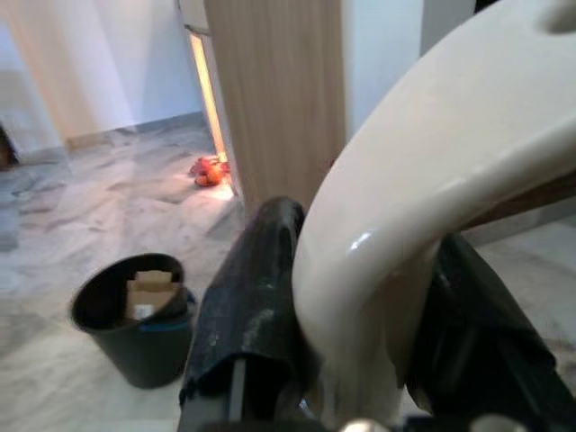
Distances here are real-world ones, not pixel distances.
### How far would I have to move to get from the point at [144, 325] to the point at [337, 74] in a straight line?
Roughly 96.6 cm

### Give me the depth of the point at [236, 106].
Roughly 120.2 cm

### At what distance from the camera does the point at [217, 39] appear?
Roughly 108.3 cm

